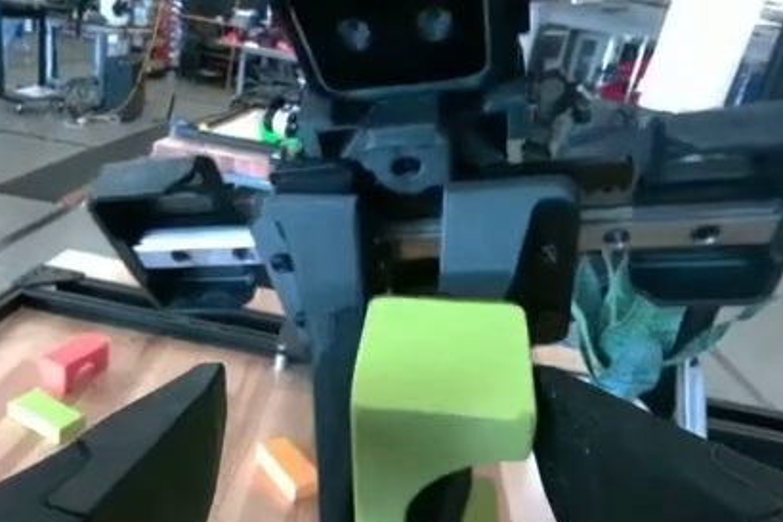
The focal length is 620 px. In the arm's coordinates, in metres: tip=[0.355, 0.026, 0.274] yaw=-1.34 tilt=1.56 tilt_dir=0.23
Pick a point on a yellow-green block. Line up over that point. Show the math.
Yellow-green block: at (444, 385)
Going straight down, the gripper lands at: (387, 396)
Offset right in the image ≈ 0.008 m
Offset up in the image ≈ -0.006 m
Image right, in the arm's axes = (cos(yaw), sin(yaw)) = (cos(-1.34), sin(-1.34)) = (0.229, -0.973)
Image up, in the arm's axes = (-sin(yaw), cos(yaw)) = (0.973, 0.229)
Move = offset right × image right + offset up × image up = 0.008 × (0.229, -0.973) + (-0.006) × (0.973, 0.229) = (-0.004, -0.009) m
New position = tip + move = (0.355, 0.026) + (-0.004, -0.009) = (0.351, 0.017) m
Length of the move = √((-0.004)² + (-0.009)²) = 0.010 m
Lined up before moving (within 0.02 m)? 0.010 < 0.02, so yes
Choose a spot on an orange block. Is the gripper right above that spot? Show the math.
Orange block: at (291, 471)
Going straight down, the gripper lands at: (387, 396)
Offset right in the image ≈ -0.004 m
Offset up in the image ≈ 0.329 m, ignoring height (the point only appears below the landing spot because of the viewpoint)
Image right, in the arm's axes = (cos(yaw), sin(yaw)) = (cos(-1.34), sin(-1.34)) = (0.229, -0.973)
Image up, in the arm's axes = (-sin(yaw), cos(yaw)) = (0.973, 0.229)
Move = offset right × image right + offset up × image up = -0.004 × (0.229, -0.973) + 0.329 × (0.973, 0.229) = (0.319, 0.079) m
New position = tip + move = (0.355, 0.026) + (0.319, 0.079) = (0.674, 0.105) m
Length of the move = √(0.319² + 0.079²) = 0.329 m
Lined up (within 0.02 m)? 0.329 ≥ 0.02, so no
